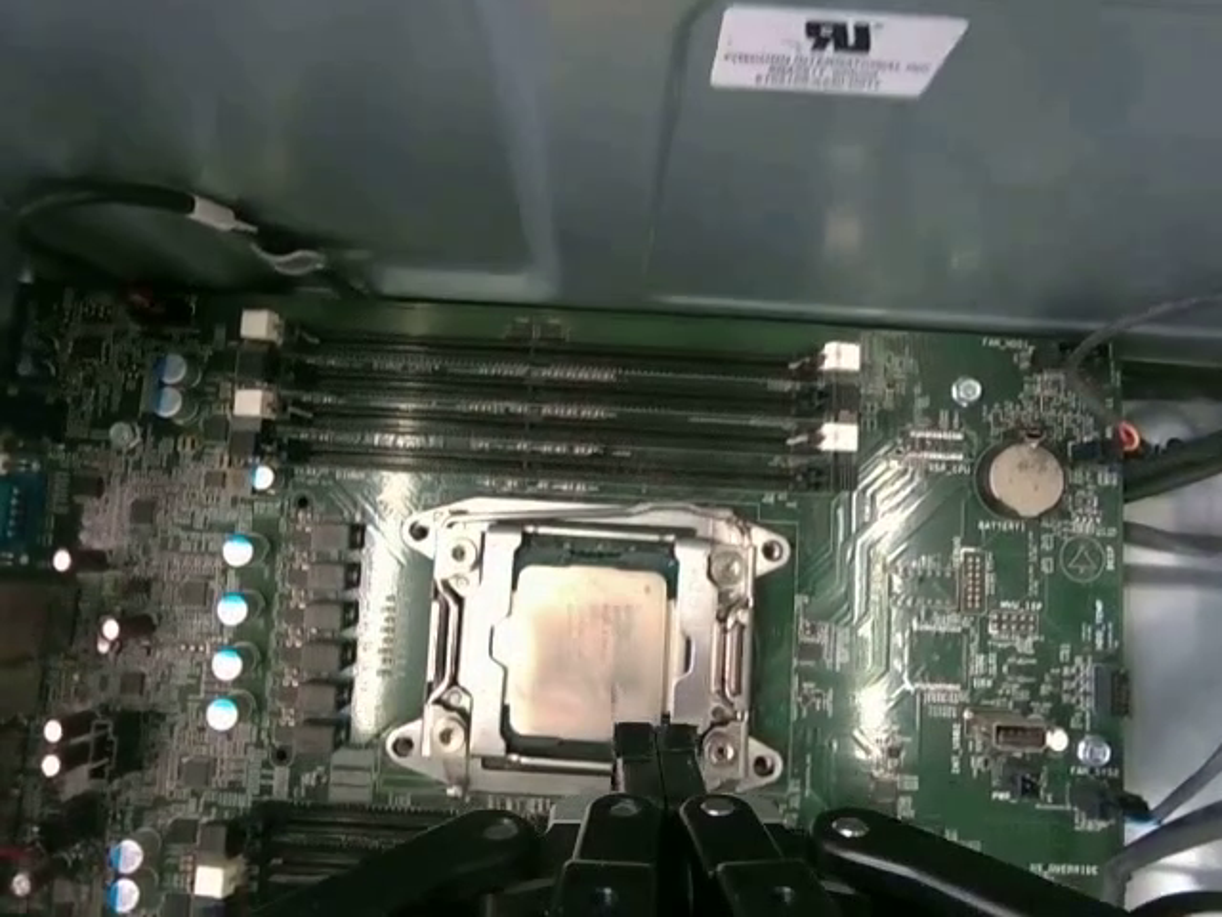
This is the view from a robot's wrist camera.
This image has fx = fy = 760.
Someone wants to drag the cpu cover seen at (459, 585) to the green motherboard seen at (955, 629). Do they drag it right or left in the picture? right
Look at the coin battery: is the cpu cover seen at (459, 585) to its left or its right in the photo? left
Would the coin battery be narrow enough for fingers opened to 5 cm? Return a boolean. true
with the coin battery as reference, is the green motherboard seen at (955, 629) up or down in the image down
